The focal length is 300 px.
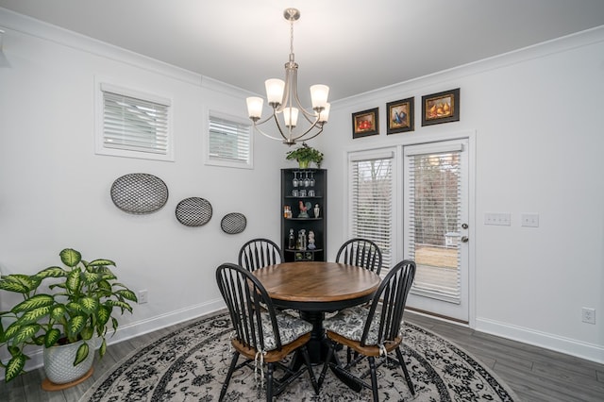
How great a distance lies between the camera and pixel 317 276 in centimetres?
238

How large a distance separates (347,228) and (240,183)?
1.60 metres

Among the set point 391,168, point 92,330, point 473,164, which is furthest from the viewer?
point 391,168

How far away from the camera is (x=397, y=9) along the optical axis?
7.14 ft

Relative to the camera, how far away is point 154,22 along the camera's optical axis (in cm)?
236

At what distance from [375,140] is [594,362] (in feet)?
9.67

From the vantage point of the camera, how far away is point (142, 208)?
2947mm

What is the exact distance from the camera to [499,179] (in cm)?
297

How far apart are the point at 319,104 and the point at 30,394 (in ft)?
9.29

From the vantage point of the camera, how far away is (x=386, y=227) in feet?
12.6

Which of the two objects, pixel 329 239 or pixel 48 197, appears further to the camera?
pixel 329 239

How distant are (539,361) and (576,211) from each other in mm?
1302

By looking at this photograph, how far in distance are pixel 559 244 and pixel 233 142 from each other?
140 inches

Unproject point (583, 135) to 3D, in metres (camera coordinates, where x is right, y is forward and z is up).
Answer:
(2.40, 2.55, 0.56)

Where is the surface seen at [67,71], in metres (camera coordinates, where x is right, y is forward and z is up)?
(-2.00, 2.56, 1.11)

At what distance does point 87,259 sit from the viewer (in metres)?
2.67

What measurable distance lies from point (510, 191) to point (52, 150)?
4.14 meters

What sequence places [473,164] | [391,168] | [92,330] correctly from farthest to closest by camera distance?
1. [391,168]
2. [473,164]
3. [92,330]

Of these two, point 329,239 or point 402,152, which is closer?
point 402,152

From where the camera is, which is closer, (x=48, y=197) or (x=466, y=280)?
(x=48, y=197)

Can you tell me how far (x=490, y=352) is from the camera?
2621mm

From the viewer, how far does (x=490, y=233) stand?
3047mm

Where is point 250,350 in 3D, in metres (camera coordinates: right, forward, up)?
(-0.32, 1.84, -0.92)
